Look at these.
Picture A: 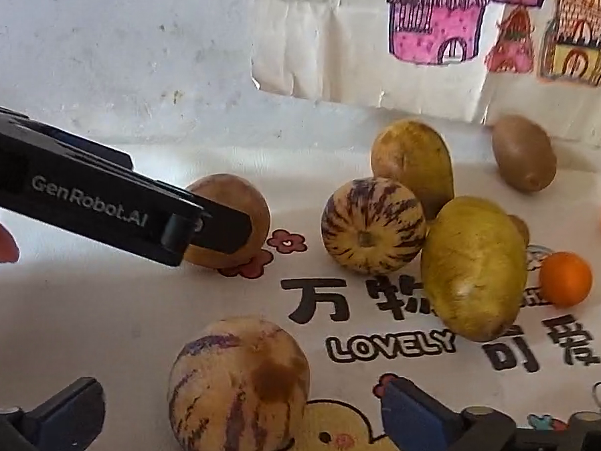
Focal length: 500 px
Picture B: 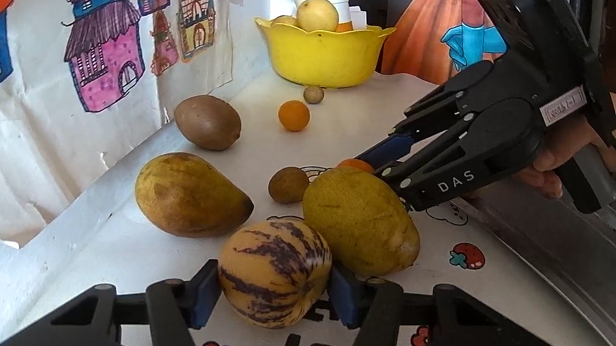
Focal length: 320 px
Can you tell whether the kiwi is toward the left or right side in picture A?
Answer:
right
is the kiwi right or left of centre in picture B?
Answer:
left
